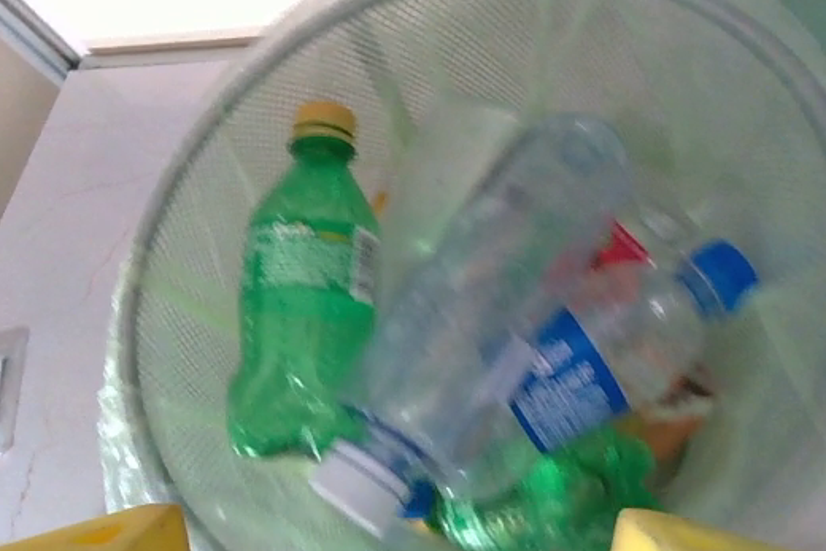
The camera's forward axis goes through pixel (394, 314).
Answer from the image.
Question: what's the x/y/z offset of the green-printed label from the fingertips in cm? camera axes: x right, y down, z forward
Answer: -3.5, -5.8, 15.7

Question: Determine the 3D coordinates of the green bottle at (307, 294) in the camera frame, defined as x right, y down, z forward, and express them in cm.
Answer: -3.4, -0.8, 24.8

